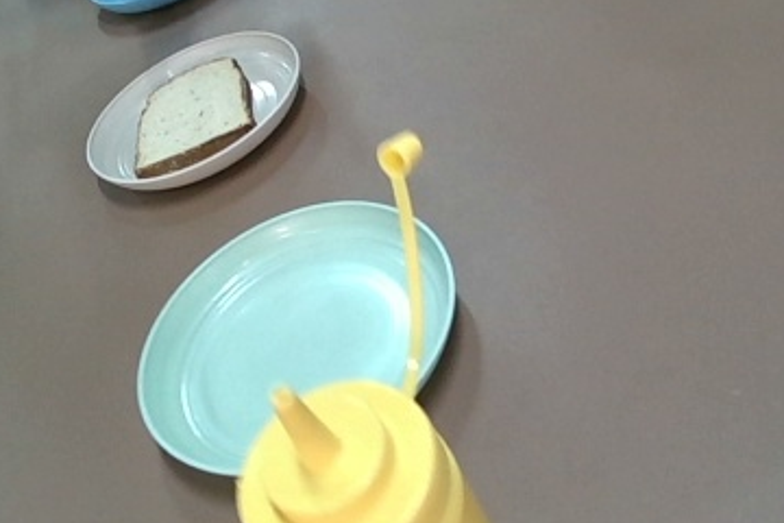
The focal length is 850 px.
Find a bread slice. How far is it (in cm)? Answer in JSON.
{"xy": [197, 114], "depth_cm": 71.3}
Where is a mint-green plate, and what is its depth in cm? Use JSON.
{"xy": [299, 303], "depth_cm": 52.6}
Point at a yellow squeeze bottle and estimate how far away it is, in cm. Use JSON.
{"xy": [356, 500], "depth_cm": 22.6}
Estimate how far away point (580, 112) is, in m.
0.579
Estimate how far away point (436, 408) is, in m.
0.449
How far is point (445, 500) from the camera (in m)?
0.237
